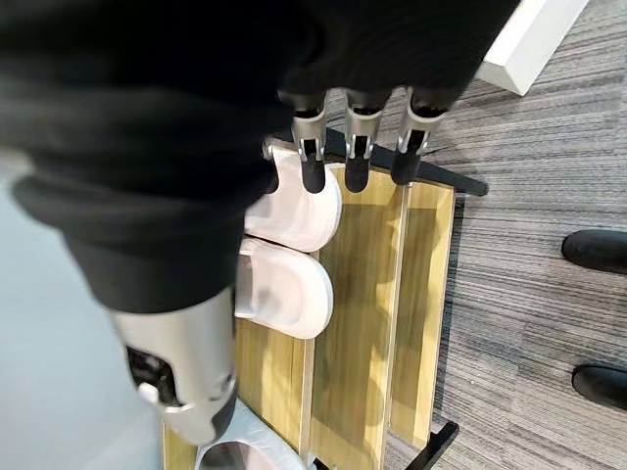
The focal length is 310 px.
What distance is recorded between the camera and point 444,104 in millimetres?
106

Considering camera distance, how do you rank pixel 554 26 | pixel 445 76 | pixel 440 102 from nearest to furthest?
pixel 445 76 < pixel 440 102 < pixel 554 26

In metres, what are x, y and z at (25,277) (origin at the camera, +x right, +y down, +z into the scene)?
(-0.303, 0.031, 0.335)

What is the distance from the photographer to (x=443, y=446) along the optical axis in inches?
23.27

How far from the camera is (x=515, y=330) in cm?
56.6

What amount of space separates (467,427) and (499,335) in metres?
0.212

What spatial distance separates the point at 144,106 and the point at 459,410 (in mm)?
785

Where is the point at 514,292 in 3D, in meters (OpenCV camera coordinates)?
(0.401, 0.079, 0.566)

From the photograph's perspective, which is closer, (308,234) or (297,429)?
(308,234)

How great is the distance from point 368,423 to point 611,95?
0.635 m

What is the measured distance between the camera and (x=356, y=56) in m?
0.061

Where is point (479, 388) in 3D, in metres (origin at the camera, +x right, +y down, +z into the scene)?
(0.363, 0.279, 0.613)

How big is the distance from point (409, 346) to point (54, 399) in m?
0.575

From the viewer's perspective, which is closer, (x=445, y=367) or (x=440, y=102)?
(x=440, y=102)

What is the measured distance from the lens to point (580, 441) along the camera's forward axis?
0.498 metres

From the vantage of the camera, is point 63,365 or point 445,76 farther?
point 63,365

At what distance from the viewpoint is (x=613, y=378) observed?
449 mm

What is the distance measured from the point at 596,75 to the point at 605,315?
0.382m

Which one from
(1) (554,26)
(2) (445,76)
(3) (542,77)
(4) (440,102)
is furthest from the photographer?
(3) (542,77)

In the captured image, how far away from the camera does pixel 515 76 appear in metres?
0.483

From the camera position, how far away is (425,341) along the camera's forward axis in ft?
1.947

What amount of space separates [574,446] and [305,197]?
2.100 feet

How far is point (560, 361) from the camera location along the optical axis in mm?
518
